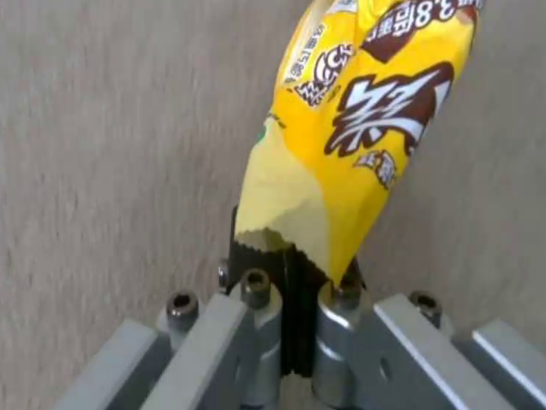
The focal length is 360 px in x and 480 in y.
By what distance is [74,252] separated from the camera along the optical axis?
0.501 ft

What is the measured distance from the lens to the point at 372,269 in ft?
0.538

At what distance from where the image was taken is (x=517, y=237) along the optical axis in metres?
0.173

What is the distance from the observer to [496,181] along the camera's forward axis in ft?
0.598

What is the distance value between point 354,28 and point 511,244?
0.382 feet

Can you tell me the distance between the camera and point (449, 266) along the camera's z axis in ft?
0.544

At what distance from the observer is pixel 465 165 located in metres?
0.184

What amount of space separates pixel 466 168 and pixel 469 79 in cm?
4.5

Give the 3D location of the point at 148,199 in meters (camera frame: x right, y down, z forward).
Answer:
(-0.058, -0.002, 0.166)

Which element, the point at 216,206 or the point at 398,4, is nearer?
the point at 398,4

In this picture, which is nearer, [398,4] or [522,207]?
[398,4]

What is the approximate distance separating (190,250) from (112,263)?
0.034 m

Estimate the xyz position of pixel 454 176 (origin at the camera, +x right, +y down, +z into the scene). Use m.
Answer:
(0.088, -0.010, 0.182)

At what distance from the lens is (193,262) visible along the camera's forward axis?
0.517ft

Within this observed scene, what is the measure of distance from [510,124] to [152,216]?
0.606ft

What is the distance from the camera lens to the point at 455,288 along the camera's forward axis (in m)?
0.163

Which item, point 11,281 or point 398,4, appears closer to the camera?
point 398,4
